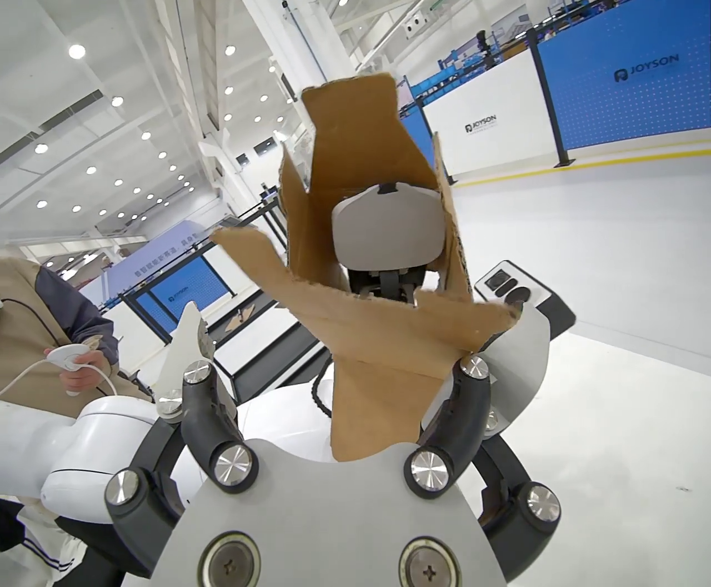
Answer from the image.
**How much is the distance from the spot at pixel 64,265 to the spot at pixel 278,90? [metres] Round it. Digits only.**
5.53

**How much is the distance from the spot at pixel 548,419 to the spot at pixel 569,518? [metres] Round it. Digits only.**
0.11

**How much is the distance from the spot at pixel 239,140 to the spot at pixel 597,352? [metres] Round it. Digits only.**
6.76

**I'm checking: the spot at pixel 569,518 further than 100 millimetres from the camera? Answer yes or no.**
yes

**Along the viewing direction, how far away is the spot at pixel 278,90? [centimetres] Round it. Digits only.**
551

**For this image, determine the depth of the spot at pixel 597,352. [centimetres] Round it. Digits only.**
37

